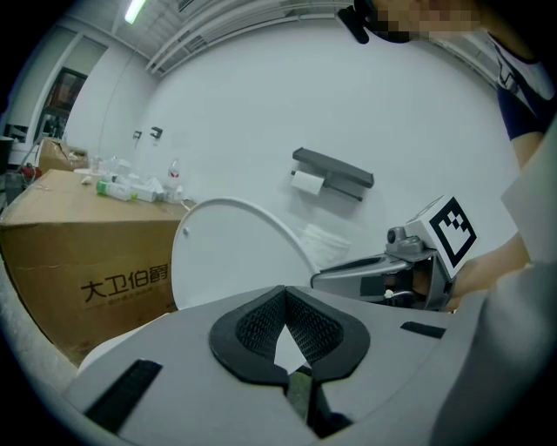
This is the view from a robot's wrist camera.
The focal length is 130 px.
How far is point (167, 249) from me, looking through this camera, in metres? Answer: Estimated at 0.398 metres.
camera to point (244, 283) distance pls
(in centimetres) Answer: Close to 16.9 centimetres.
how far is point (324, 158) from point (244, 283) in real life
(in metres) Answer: They're about 0.449 metres apart.
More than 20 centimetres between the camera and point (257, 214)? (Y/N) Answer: N.
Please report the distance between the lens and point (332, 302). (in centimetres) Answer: Looks like 7.4 centimetres.
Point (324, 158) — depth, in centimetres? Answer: The camera is 42.7 centimetres from point (324, 158).
